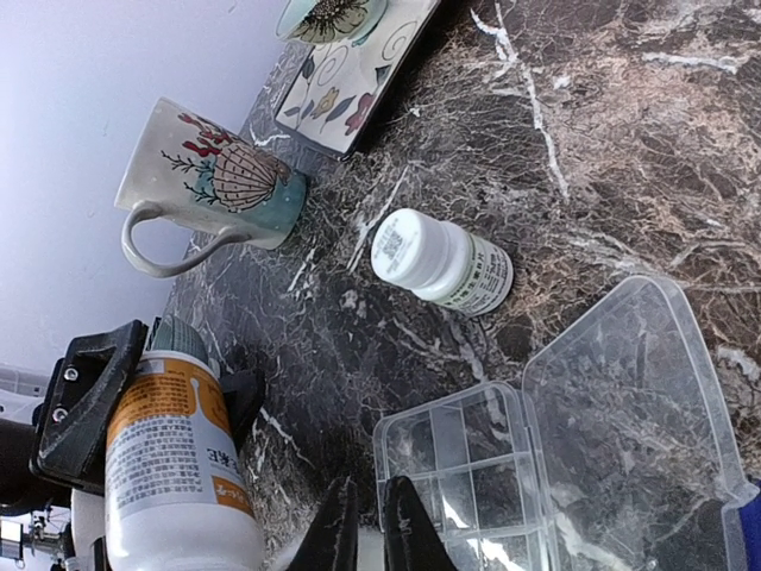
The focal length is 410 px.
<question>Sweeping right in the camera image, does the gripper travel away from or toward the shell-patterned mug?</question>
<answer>away from</answer>
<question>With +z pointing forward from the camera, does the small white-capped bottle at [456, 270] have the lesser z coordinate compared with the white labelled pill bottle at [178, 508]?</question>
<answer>no</answer>
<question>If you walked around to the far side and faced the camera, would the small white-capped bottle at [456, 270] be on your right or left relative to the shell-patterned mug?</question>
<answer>left</answer>
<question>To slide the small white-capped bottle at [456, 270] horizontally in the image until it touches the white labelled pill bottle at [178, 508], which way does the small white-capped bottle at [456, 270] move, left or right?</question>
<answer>left</answer>
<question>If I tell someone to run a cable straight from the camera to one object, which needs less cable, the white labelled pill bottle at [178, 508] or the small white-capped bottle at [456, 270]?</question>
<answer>the white labelled pill bottle</answer>
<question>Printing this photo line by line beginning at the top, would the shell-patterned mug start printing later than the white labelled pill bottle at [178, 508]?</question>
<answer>no</answer>
